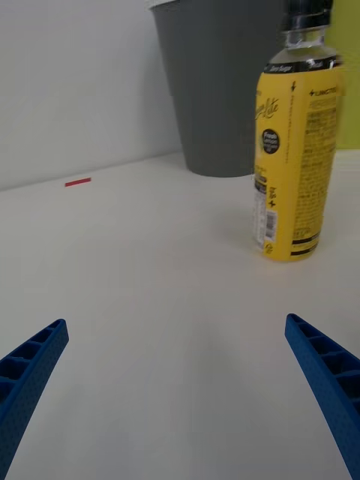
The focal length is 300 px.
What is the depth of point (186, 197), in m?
0.420
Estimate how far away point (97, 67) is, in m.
0.478
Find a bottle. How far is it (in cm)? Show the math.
Location: (298, 109)
Opposite edges: (256, 128), (335, 131)
Size in pixels = sqrt((335 - 256)^2 + (131 - 128)^2) = 79 px
Real size ≈ 5.8 cm
Depth = focal length * real size / size in pixels = 300 * 5.8 / 79 = 22.0 cm
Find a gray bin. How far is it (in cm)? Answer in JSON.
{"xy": [213, 64], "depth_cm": 36.2}
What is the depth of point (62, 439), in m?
0.174
